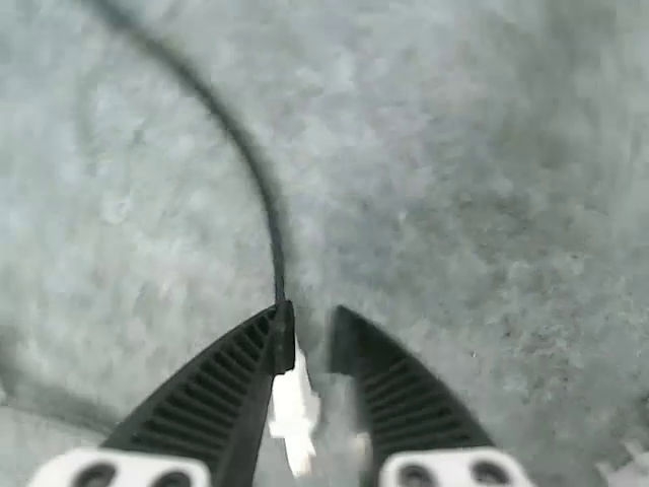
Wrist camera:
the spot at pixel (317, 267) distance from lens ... 6.1in.
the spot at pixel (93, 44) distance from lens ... 5.7in.
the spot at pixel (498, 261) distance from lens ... 6.3in.
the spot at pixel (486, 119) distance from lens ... 6.0in.
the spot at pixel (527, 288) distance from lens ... 6.3in.
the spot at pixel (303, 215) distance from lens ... 6.0in.
